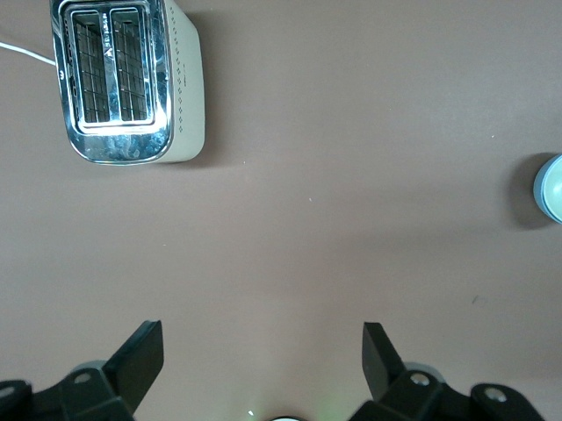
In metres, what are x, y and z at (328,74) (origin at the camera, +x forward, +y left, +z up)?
(0.594, -0.079, 0.246)

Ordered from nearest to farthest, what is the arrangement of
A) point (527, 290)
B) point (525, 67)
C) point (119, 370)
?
point (119, 370)
point (525, 67)
point (527, 290)

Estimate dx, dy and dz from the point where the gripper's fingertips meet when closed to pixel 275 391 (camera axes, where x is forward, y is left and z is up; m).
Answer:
(0.537, 0.007, -0.305)

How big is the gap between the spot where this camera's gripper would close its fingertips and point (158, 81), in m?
0.399

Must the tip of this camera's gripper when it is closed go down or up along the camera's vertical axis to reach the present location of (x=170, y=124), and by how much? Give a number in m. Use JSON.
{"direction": "up", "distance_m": 0.182}

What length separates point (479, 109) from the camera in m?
0.588

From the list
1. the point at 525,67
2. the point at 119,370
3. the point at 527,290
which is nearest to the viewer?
the point at 119,370

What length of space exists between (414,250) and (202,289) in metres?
0.415

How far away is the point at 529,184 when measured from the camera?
60.3 cm

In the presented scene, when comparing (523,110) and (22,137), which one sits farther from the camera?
(22,137)

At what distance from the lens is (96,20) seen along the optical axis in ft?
1.471

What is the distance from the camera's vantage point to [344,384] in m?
0.689

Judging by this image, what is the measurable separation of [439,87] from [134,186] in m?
0.582

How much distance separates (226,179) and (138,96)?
212 millimetres

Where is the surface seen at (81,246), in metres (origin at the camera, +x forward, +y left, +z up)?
(0.674, 0.404, -0.063)

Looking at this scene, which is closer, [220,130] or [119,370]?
[119,370]

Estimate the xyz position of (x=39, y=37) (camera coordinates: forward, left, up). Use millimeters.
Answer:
(611, 442, 321)

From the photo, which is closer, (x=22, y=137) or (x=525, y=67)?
(x=525, y=67)

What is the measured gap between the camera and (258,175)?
24.81 inches

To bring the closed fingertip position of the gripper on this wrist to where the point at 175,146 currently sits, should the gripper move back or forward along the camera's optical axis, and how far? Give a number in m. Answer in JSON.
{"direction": "forward", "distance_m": 0.318}

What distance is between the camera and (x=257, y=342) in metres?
0.685

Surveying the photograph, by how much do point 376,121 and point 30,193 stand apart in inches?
26.60

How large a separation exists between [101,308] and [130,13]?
55.0cm

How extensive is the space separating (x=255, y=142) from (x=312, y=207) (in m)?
0.159

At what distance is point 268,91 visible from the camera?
605mm

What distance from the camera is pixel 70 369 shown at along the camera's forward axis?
721 mm

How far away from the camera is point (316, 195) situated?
2.065 ft
